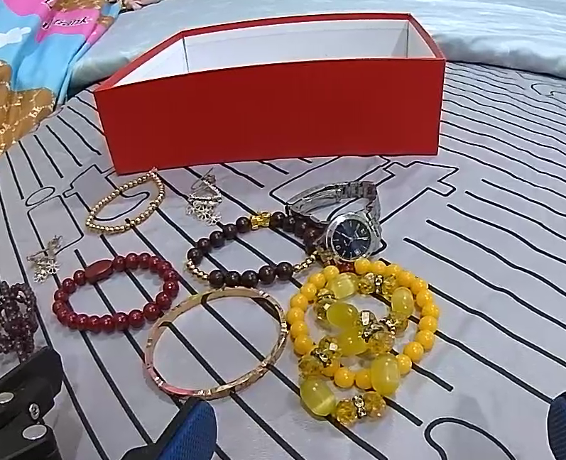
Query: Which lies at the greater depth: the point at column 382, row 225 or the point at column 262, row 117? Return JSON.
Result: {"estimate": "point at column 262, row 117"}
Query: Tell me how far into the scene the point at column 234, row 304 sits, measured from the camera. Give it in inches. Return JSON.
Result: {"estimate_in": 7.6}
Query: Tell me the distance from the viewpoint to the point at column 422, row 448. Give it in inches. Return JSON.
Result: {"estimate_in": 4.9}
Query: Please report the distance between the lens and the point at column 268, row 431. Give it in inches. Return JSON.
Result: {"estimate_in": 5.5}
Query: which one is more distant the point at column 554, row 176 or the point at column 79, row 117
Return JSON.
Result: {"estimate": "point at column 79, row 117"}
